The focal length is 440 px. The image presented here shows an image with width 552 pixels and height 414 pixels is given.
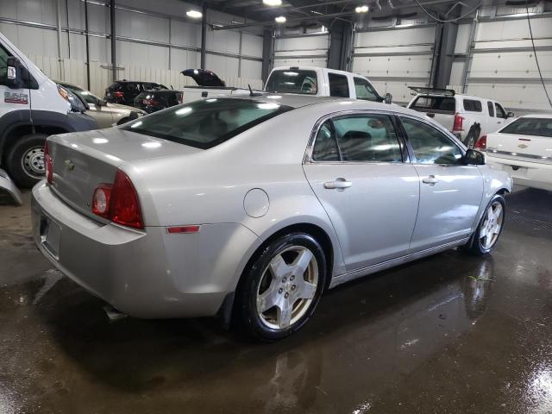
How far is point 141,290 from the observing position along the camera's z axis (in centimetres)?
212

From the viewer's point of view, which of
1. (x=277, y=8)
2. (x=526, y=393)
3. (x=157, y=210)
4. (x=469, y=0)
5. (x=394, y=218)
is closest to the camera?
(x=157, y=210)

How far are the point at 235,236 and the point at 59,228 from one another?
0.98 m

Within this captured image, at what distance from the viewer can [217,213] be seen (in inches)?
87.1

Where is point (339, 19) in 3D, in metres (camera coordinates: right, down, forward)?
(2.76, -8.18, 19.06)

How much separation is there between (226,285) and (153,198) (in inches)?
23.9

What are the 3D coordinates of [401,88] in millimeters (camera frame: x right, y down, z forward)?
(5025, -4749, 17516)

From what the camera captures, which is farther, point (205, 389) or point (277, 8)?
point (277, 8)

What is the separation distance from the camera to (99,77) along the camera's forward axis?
1808cm

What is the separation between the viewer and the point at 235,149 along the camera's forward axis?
2436 mm

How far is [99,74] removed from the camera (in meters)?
18.0

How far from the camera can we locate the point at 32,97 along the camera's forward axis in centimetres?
545

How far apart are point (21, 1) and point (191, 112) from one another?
16.5 metres

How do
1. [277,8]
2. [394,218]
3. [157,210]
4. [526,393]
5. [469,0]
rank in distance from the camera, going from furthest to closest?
[277,8] → [469,0] → [394,218] → [526,393] → [157,210]

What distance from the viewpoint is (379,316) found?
317 centimetres

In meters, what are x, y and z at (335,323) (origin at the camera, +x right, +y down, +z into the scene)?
(0.41, 0.80, 3.02)

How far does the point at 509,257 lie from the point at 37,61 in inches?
682

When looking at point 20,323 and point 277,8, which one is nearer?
point 20,323

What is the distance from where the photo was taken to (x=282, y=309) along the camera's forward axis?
2674mm

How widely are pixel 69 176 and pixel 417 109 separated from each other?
1154 centimetres

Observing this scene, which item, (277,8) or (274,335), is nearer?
(274,335)

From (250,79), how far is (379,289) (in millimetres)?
21193

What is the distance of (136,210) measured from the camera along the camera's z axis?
2.07m
